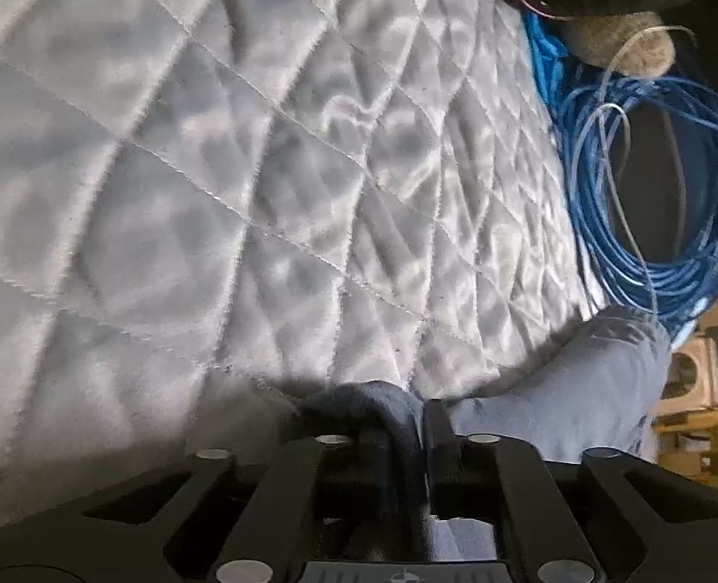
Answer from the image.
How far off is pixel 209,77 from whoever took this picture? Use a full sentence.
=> Pixel 209,77 sits 152 mm from the camera.
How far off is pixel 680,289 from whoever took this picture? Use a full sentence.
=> Pixel 680,289 sits 518 mm from the camera.
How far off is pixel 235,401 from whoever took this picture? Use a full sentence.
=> Pixel 235,401 sits 139 mm from the camera.
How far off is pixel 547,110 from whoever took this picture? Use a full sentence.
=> Pixel 547,110 sits 432 mm from the camera.
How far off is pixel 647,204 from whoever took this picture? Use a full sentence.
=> Pixel 647,204 sits 537 mm from the camera.
